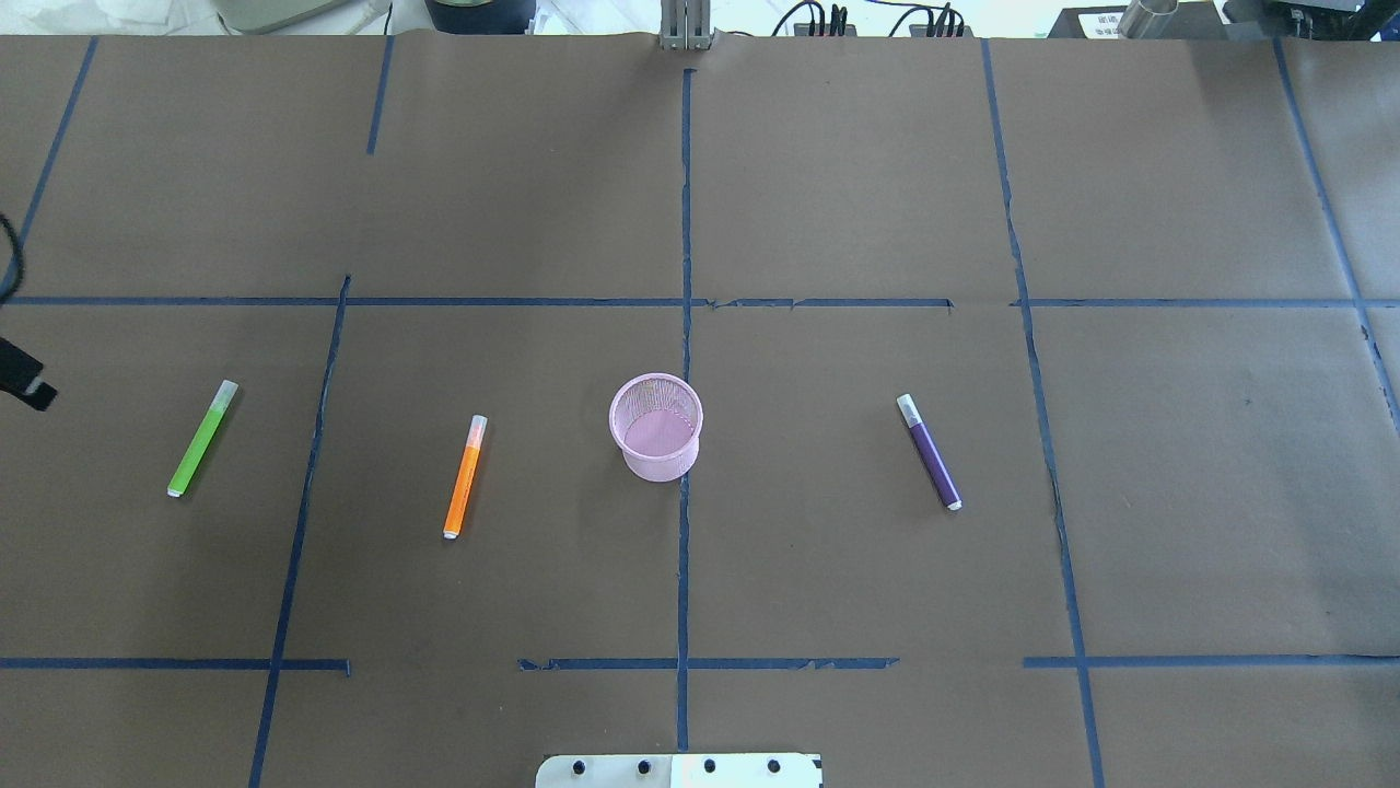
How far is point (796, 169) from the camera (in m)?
0.969
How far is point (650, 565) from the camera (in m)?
0.790
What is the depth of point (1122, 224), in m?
0.939
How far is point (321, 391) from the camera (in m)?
0.855
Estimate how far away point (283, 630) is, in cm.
76.3
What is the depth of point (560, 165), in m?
0.971
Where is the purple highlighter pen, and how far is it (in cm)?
(928, 451), 82.7 cm
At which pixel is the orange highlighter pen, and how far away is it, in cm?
(459, 497), 80.4 cm
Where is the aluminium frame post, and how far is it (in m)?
(685, 24), 0.996 m
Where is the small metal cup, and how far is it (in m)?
(1142, 19), 1.075 m
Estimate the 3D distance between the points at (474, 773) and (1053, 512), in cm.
64.0
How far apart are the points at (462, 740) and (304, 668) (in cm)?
17.4
